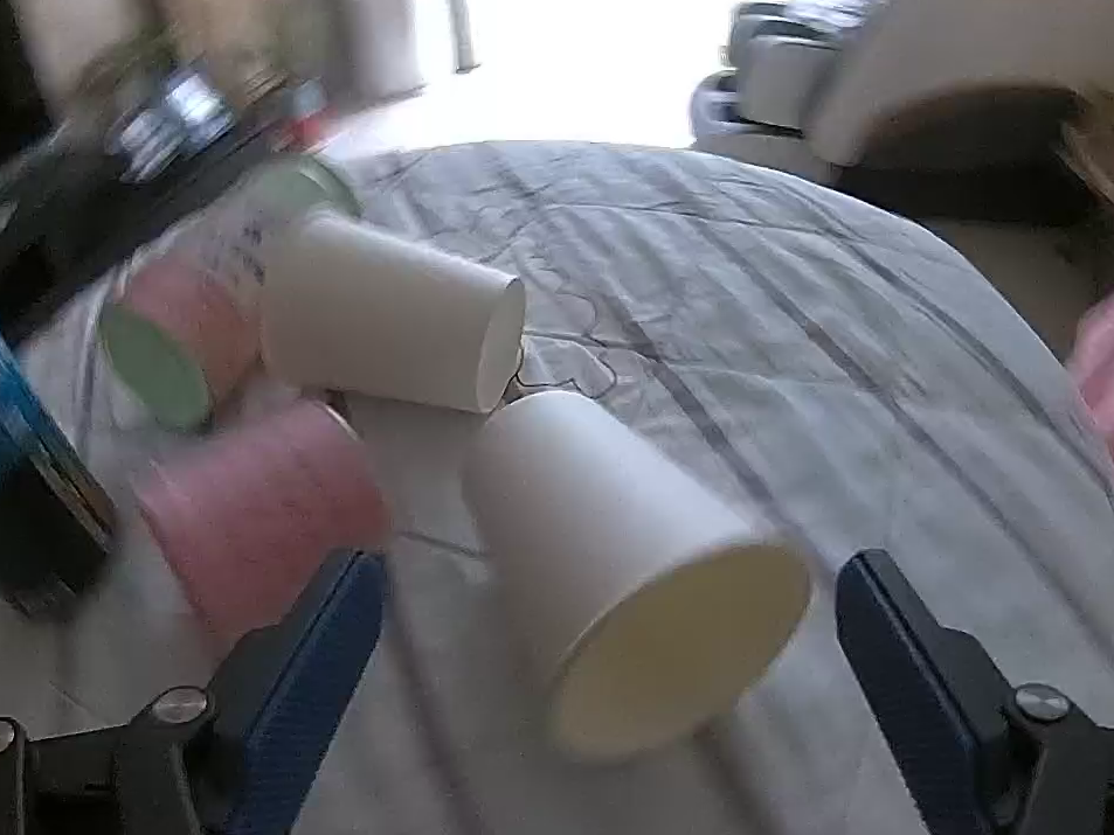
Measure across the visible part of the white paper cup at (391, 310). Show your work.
True span: about 5.8 cm
Edge pixels: (377, 397), (404, 236)
Apparent span = sqrt((404 - 377)^2 + (397 - 236)^2) = 163 px
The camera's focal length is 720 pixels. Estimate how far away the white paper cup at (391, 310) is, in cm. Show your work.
Depth = focal length * true span / apparent span = 720 * 5.8 / 163 = 25.6 cm
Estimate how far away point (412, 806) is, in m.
0.158
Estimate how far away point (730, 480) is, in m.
0.238
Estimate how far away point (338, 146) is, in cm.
209.9
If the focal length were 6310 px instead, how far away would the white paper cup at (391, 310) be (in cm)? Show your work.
Depth = focal length * true span / apparent span = 6310 * 5.8 / 163 = 224.5 cm
